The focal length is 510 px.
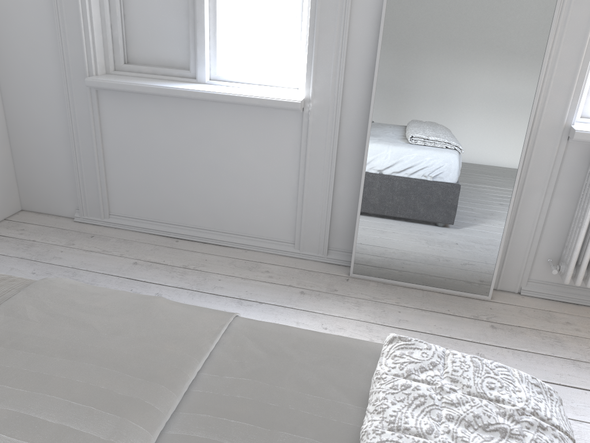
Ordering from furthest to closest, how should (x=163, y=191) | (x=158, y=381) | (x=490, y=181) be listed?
(x=163, y=191)
(x=490, y=181)
(x=158, y=381)

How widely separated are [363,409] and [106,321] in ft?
1.96

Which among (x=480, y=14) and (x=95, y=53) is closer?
(x=480, y=14)

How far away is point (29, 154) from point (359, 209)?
186 cm

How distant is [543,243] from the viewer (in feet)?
7.78

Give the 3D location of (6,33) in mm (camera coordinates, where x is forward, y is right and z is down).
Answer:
(2583, -1458, -939)

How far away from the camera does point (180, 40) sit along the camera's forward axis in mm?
2546

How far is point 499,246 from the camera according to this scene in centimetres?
231

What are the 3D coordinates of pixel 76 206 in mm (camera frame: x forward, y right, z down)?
(2908, -1244, -77)

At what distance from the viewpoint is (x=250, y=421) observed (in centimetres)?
94

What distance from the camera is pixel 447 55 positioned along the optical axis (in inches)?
82.6

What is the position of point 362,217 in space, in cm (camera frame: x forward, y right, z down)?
(241, 32, -1)

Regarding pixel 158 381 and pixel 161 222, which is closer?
pixel 158 381

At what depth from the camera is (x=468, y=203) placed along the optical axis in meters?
2.28

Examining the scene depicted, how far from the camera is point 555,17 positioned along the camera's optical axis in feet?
6.46

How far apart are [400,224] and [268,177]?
69cm

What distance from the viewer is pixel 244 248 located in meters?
2.71

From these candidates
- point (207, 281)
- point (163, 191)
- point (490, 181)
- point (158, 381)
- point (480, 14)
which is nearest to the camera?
point (158, 381)

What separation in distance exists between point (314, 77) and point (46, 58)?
4.54 feet

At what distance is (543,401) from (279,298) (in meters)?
1.41

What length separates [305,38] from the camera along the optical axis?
226cm

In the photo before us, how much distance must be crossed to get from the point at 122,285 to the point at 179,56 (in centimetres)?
117
